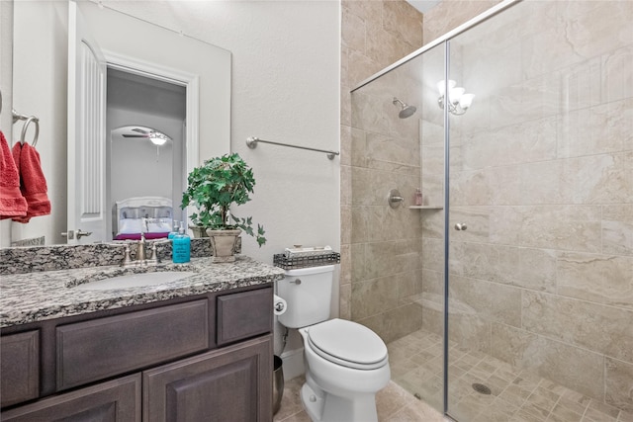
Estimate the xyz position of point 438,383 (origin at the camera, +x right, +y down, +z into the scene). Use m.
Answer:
(0.69, 0.98, 1.58)

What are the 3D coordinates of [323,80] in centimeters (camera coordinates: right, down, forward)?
(5, -89, 190)

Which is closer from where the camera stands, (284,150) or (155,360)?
(155,360)

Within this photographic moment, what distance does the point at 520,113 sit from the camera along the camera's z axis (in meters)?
1.71

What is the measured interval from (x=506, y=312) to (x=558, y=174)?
90cm

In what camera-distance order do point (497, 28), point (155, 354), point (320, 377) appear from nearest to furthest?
point (155, 354) < point (320, 377) < point (497, 28)

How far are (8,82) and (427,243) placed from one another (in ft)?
6.93

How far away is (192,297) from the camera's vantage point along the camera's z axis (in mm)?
891

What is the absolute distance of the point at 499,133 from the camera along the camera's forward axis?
1.78m

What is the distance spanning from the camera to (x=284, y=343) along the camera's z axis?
5.57ft

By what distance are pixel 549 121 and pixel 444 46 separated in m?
0.76

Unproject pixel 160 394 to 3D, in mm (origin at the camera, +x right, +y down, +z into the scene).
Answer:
(-463, 547, 829)

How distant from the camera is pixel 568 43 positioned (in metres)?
1.56

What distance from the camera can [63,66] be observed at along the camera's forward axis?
114cm

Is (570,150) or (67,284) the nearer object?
(67,284)

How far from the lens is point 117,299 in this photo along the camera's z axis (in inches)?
29.8

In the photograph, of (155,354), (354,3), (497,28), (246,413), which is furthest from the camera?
(354,3)

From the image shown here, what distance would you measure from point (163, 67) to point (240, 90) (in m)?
0.38

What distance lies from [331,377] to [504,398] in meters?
1.07

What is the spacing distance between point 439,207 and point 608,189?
818 millimetres

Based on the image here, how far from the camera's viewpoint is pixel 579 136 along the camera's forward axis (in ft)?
5.06

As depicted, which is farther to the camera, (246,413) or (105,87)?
(105,87)

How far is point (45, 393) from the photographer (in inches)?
26.8
